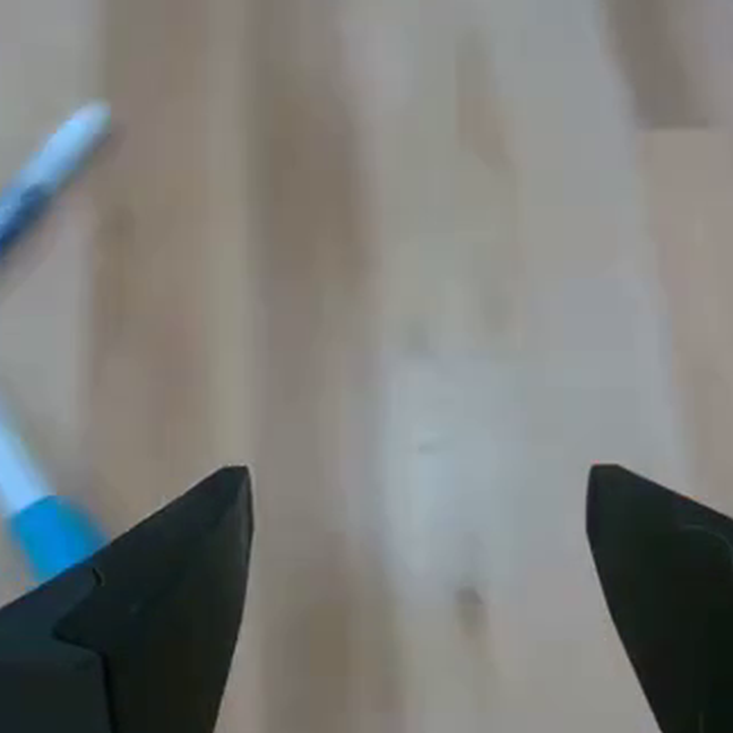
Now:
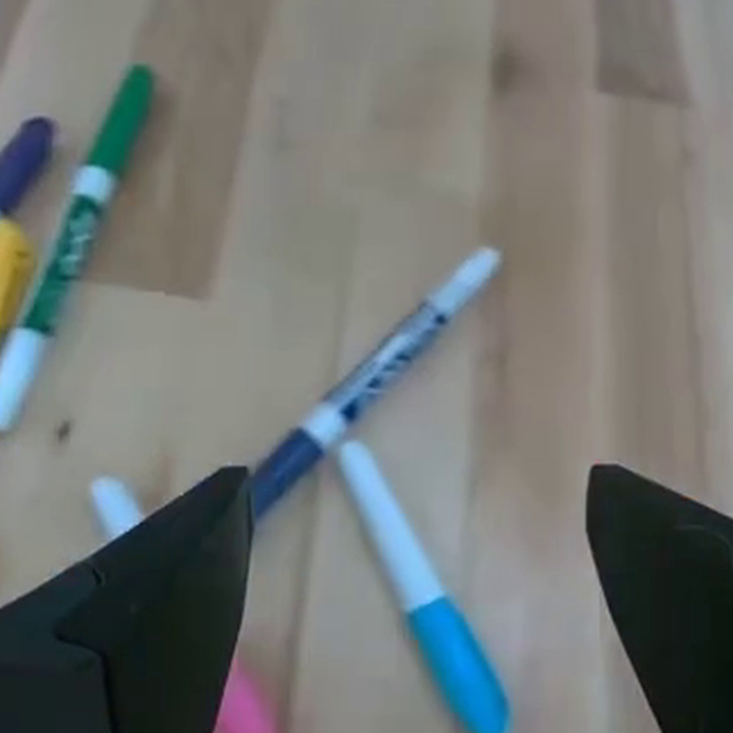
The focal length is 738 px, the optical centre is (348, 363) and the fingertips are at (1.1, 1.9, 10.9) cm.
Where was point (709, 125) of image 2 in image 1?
out of view
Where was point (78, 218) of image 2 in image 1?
out of view
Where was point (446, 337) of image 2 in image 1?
[52, 209]
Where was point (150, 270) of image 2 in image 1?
out of view
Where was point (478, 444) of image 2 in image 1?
[95, 329]
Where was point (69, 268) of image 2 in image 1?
out of view
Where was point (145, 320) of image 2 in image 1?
out of view
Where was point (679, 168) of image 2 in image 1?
out of view
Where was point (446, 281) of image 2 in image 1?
[41, 150]
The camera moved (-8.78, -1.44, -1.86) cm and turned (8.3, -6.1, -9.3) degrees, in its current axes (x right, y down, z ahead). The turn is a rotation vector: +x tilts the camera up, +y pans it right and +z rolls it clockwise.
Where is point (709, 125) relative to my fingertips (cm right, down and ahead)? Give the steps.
In image 1: out of view, so can't triangulate
Depth ≈ 28.7 cm
Right of the camera ≈ 14.2 cm
Down from the camera ≈ -9.4 cm
From the fingertips = (right, down, depth) − fingertips = (14.2, -9.4, 28.7) − (1.1, 1.9, 10.9) = (13.1, -11.3, 17.8) cm
Between the fingers? no
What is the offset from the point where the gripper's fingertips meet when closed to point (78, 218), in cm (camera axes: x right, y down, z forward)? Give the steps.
In image 1: out of view, so can't triangulate
Depth ≈ 23.3 cm
Right of the camera = (x − centre x) × depth / focal length = (78 − 348) × 23.3 / 738 = -8.5 cm
Down from the camera = (y − centre y) × depth / focal length = (218 − 363) × 23.3 / 738 = -4.6 cm
From the fingertips = (right, down, depth) − fingertips = (-8.5, -4.6, 23.3) − (1.1, 1.9, 10.9) = (-9.6, -6.5, 12.4) cm
Between the fingers? no
